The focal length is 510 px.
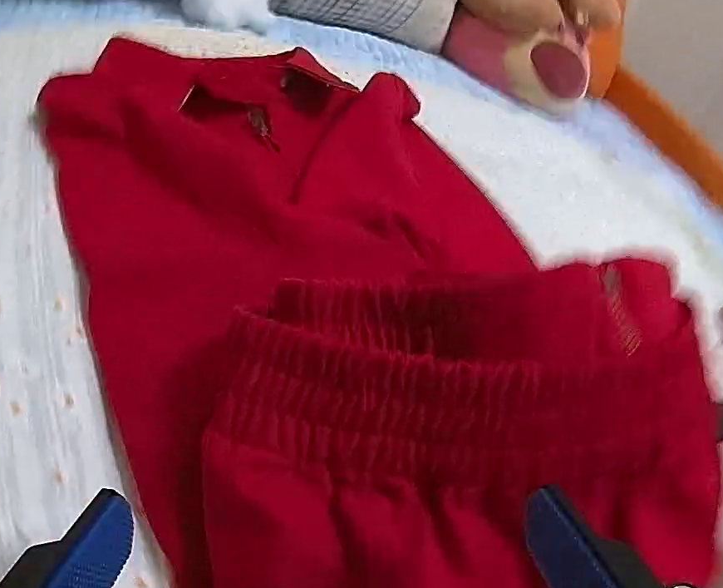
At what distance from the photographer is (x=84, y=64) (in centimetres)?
33.3

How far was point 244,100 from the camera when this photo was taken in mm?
330

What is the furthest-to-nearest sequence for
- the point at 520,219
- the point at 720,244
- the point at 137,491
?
the point at 720,244, the point at 520,219, the point at 137,491

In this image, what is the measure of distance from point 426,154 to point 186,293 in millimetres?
245

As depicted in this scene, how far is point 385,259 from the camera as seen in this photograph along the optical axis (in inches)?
10.46

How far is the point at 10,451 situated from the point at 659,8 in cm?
219.5

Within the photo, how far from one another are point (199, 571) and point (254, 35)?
1.759ft

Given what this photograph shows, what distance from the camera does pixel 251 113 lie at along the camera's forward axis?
329 millimetres

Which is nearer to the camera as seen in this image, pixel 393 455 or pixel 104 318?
pixel 393 455

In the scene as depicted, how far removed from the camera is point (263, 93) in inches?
13.40

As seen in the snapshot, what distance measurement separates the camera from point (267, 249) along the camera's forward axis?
249mm

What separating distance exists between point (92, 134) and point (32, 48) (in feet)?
0.53

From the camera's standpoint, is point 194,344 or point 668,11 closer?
point 194,344

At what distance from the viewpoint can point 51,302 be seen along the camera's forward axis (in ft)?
0.65

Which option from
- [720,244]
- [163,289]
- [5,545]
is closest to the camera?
[5,545]

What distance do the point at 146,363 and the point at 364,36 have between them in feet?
2.06

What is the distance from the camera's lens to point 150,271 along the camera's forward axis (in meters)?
0.22

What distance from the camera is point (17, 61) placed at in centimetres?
30.4

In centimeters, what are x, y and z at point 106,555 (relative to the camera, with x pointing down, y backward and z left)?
(5.4, -8.8, 5.3)

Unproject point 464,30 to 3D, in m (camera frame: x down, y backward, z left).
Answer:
(-0.444, -0.768, -0.176)

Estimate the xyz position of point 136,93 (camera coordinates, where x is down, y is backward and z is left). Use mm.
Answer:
(-133, -289, 140)

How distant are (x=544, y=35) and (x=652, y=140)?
0.54 m

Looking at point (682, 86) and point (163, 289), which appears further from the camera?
point (682, 86)
